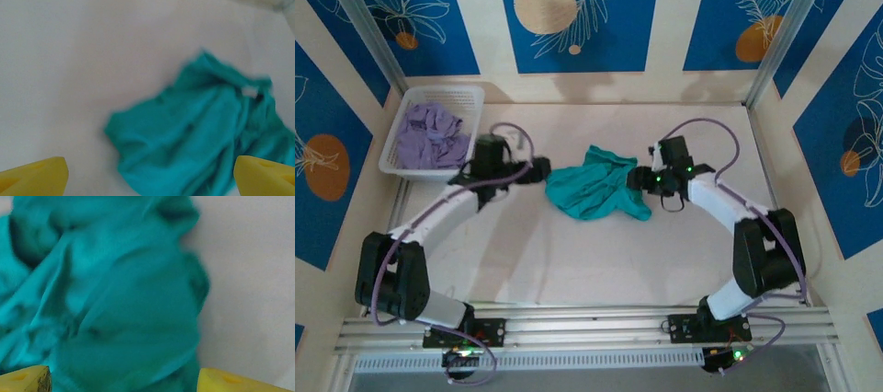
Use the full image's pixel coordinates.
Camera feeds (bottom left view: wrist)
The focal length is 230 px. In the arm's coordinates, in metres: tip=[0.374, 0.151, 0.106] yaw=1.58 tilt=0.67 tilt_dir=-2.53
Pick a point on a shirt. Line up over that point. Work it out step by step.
Shirt: pixel (111, 301)
Spot straight below the gripper: (162, 354)
Offset right in the picture ≈ -0.033 m
Offset up in the picture ≈ 0.033 m
Picture right, in the arm's axes = (cos(yaw), sin(yaw)) = (cos(1.58), sin(1.58)) = (-0.009, 1.000)
Picture up, in the arm's axes = (-sin(yaw), cos(yaw)) = (-1.000, -0.009)
Move = offset right · picture right + offset up · picture up = -0.033 · (-0.009, 1.000) + 0.033 · (-1.000, -0.009) = (-0.033, -0.033) m
Target = tip + move = (0.374, 0.151) + (-0.033, -0.033) = (0.341, 0.118) m
Distance to move = √((-0.033)² + (-0.033)²) = 0.047 m
Lined up already (within 0.02 m)? 0.047 ≥ 0.02, so no
